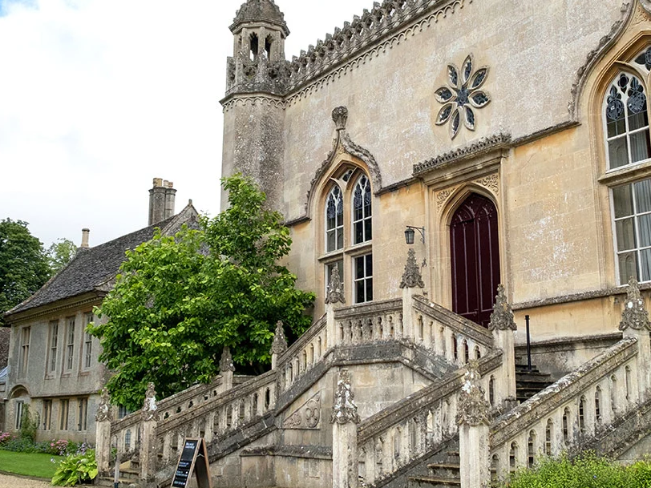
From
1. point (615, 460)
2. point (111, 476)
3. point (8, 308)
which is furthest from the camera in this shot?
point (8, 308)

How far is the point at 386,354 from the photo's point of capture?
14267 millimetres

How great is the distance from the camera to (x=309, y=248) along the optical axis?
2070cm

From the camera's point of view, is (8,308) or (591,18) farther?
(8,308)

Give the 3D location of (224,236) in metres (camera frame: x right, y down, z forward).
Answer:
(-2.32, -0.17, 19.21)

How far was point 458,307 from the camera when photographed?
651 inches

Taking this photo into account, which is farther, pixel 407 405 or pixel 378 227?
pixel 378 227

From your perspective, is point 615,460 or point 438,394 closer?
point 615,460

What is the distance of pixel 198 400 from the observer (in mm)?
16827

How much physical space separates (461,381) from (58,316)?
26201 millimetres

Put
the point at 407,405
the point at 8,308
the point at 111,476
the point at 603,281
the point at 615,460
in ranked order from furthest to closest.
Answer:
the point at 8,308 > the point at 111,476 > the point at 603,281 > the point at 407,405 > the point at 615,460

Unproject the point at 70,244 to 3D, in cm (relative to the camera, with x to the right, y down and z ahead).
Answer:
(-2298, -4, 7573)

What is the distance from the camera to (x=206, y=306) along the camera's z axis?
17.9 m

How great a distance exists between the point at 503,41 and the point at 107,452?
36.0ft

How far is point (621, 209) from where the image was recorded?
13.6m

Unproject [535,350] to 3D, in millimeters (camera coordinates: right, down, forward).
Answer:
(3567, 1808, 14199)

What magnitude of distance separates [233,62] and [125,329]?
8.08 metres

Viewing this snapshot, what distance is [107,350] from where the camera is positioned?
64.0 feet

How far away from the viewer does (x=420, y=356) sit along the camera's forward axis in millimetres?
13643

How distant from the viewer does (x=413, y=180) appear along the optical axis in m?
17.6

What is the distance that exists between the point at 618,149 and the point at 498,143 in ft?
7.76

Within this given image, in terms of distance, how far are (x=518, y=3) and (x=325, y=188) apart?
272 inches

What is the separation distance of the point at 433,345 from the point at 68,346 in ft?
73.1
